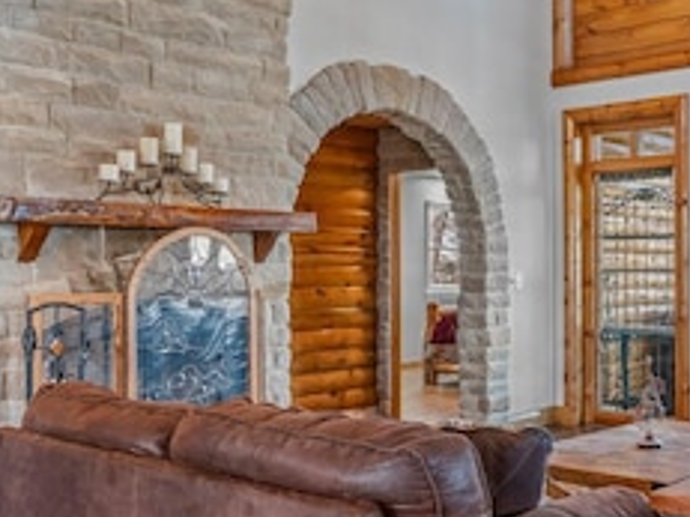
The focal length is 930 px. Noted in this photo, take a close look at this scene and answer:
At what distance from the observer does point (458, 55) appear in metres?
6.62

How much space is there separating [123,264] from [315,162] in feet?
12.0

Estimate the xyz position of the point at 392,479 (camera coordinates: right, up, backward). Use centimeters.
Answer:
(10, -42, -178)

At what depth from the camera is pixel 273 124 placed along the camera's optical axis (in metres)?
5.20

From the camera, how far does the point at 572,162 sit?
23.7 feet

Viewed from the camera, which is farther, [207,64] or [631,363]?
[631,363]

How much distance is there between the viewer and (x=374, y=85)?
6016 millimetres

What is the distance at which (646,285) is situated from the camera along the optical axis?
6.84 m

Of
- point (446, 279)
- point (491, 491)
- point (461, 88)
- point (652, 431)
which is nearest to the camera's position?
point (491, 491)

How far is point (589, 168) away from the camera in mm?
7195

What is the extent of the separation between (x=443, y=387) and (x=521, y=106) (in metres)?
3.39

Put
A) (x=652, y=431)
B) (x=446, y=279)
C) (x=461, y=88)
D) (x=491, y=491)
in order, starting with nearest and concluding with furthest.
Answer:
1. (x=491, y=491)
2. (x=652, y=431)
3. (x=461, y=88)
4. (x=446, y=279)

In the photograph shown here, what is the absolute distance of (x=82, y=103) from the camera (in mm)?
4408

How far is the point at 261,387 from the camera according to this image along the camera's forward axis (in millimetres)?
5056

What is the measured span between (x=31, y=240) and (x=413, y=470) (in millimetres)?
2797

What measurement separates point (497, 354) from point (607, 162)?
175cm

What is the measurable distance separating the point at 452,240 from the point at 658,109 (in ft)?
11.1

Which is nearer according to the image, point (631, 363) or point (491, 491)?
point (491, 491)

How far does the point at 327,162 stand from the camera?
26.5ft

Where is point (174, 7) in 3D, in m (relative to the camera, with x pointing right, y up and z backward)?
(-0.81, 1.24, -4.76)

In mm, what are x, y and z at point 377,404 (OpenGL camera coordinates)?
(333, -1310, -8398)

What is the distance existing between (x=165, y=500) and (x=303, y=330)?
18.9 feet
